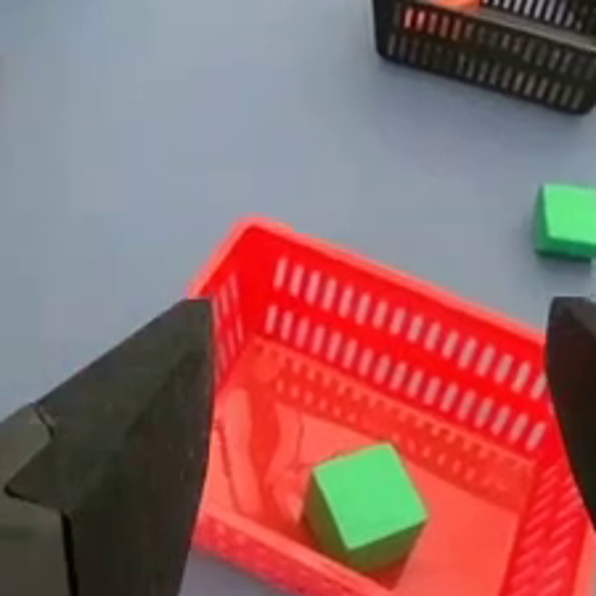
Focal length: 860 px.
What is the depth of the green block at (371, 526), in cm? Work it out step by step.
Real size ≈ 3.8 cm
Edges: (338, 459), (391, 566)
Apparent size = √((391 − 338)² + (566 − 459)²) = 119 px
Distance = focal length × real size ÷ apparent size = 860 × 3.8 ÷ 119 = 27.5 cm
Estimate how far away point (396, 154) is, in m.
0.448
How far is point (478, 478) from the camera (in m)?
0.318
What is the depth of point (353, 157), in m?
0.443
